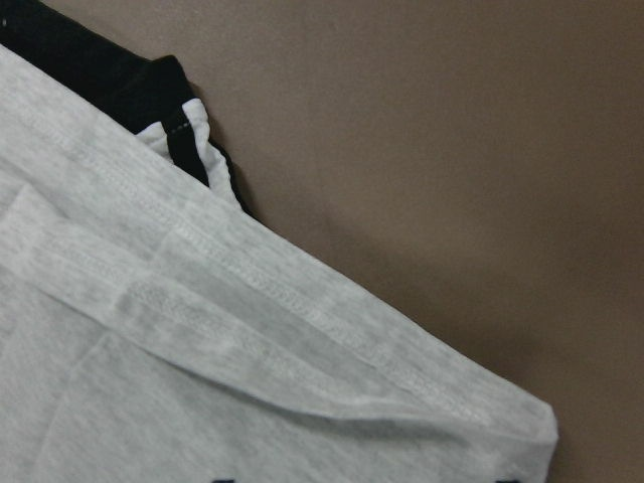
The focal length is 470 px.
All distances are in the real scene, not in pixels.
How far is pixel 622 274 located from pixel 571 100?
64 millimetres

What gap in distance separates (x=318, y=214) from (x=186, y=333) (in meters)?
0.065

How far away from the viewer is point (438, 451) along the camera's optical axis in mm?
157

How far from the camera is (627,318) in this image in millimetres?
156

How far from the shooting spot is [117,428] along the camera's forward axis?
0.572ft

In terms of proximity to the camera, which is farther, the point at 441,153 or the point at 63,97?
the point at 63,97

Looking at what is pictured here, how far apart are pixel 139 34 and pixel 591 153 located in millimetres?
182

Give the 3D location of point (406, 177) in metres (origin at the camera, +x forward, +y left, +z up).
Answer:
(0.171, -0.030, 0.023)

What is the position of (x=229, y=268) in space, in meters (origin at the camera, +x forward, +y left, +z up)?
(0.172, 0.035, -0.010)

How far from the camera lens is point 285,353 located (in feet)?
0.545

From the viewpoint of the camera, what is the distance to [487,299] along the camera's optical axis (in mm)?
163

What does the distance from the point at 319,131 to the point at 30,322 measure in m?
0.138

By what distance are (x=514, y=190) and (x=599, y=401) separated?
0.076 meters

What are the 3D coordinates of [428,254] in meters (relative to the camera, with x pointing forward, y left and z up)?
(0.168, -0.038, -0.005)

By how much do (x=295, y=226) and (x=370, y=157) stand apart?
3.8cm

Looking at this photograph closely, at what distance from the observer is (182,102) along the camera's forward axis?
184 mm

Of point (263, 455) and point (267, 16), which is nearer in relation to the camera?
point (263, 455)

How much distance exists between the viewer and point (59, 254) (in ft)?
0.614

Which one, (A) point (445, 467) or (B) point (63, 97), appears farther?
(B) point (63, 97)

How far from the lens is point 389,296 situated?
168mm

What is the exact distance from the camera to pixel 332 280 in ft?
0.538
